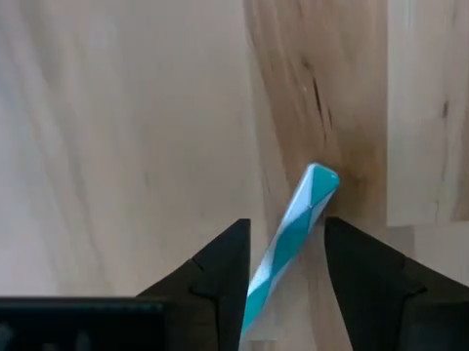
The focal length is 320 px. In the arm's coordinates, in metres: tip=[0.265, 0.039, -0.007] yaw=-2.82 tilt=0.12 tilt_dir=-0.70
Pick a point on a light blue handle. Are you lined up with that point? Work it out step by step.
Light blue handle: pixel (305, 199)
Going straight down, the gripper lands at: (292, 233)
Error right in the image ≈ 0.004 m
Error up in the image ≈ 0.015 m
Image right, in the arm's axes = (cos(yaw), sin(yaw)) = (cos(-2.82), sin(-2.82)) = (-0.949, -0.316)
Image up, in the arm's axes = (-sin(yaw), cos(yaw)) = (0.316, -0.949)
Move = error right × image right + error up × image up = 0.004 × (-0.949, -0.316) + 0.015 × (0.316, -0.949) = (0.001, -0.015) m
Target = tip + move = (0.265, 0.039) + (0.001, -0.015) = (0.266, 0.024) m
Length of the move = √(0.001² + (-0.015)²) = 0.015 m
Lined up (within 0.02 m)? 0.015 < 0.02, so yes
